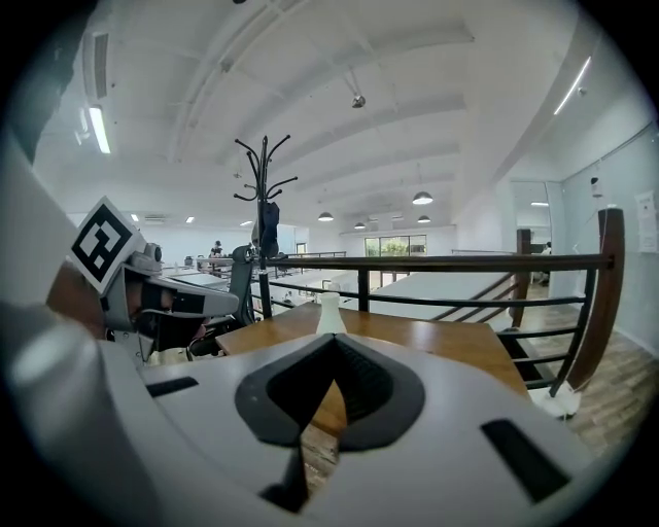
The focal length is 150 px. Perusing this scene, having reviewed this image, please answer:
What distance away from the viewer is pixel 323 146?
3.208 m

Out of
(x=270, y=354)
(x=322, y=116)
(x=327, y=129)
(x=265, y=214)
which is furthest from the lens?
(x=327, y=129)

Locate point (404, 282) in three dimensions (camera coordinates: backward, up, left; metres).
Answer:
(-2.094, -0.341, -1.018)

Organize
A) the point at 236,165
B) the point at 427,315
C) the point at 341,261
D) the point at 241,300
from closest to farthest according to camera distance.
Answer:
the point at 341,261 < the point at 241,300 < the point at 427,315 < the point at 236,165

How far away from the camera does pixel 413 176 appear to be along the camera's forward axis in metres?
3.993

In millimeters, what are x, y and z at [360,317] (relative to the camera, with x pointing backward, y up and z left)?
(-736, -293, -138)

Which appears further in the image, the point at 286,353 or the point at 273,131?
the point at 273,131

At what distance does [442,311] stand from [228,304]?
236.2cm

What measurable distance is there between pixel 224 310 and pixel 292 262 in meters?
1.053

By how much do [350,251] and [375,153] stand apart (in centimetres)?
375.9

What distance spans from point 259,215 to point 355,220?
229.48 inches

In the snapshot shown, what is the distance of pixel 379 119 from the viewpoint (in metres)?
2.415

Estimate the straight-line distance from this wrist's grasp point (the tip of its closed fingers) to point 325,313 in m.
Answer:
0.354

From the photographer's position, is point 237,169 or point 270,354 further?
point 237,169

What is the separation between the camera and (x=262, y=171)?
2.378ft

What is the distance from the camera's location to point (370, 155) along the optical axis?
3.517 m

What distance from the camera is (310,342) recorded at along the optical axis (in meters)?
0.091

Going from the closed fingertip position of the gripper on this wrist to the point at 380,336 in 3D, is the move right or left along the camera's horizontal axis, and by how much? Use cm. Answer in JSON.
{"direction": "right", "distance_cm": 18.9}

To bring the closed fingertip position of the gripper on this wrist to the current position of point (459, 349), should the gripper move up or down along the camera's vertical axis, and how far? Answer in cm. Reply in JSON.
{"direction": "down", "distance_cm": 24.3}

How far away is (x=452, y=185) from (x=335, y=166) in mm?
3708

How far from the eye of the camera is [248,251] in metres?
1.255

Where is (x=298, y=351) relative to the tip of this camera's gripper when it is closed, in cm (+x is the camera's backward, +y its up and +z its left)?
(2.7, 0.0, 1.3)

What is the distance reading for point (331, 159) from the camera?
12.178ft

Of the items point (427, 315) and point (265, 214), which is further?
point (427, 315)

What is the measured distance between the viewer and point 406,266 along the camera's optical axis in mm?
751

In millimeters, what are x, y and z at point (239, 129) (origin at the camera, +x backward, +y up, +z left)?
(-2291, 2627, 1895)

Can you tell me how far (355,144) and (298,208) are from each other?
10.551 ft
